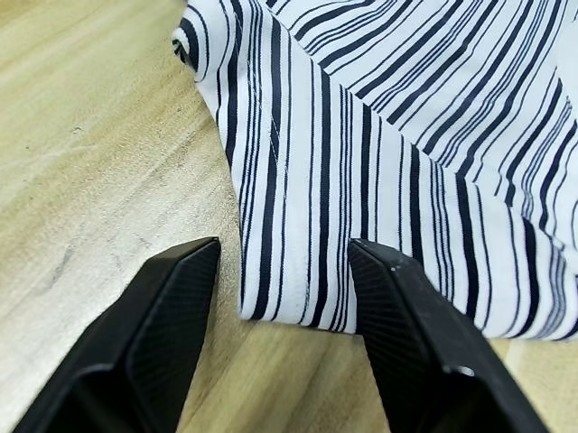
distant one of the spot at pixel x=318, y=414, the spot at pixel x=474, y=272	the spot at pixel x=474, y=272
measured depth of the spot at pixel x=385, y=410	7.1 centimetres
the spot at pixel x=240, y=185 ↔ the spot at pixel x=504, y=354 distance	12.5 centimetres
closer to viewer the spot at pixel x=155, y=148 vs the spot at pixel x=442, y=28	the spot at pixel x=155, y=148
